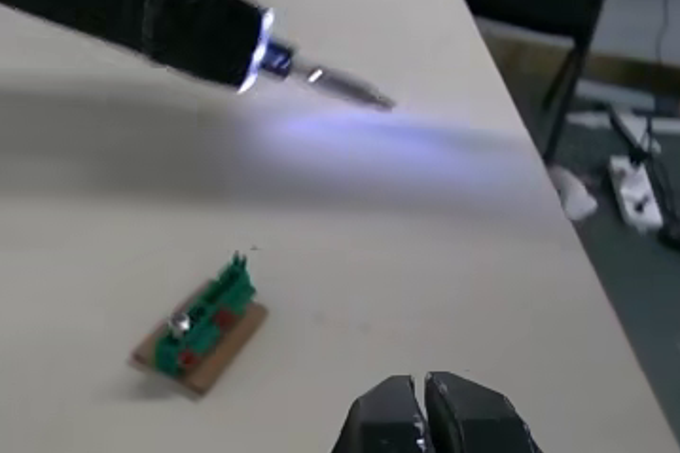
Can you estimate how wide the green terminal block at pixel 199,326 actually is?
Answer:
1.5 centimeters
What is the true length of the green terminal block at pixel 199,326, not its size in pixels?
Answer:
4.3 centimeters
